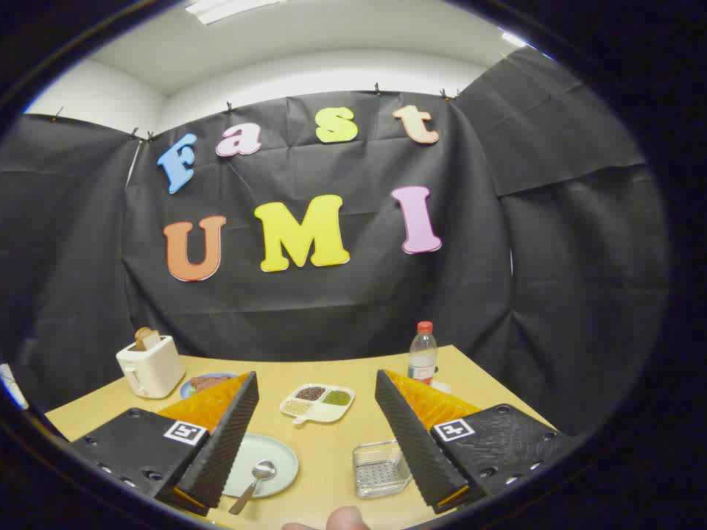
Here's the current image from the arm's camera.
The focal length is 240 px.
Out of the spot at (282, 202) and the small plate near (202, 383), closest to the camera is the small plate near (202, 383).
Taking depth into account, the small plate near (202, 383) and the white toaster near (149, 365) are 0.164 m apart.
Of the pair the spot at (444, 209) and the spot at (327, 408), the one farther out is the spot at (444, 209).
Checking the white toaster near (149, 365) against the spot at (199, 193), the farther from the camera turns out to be the spot at (199, 193).
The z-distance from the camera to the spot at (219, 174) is 0.894 m.
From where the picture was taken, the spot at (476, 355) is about 0.895 m away.
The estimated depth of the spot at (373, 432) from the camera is 0.352 m.
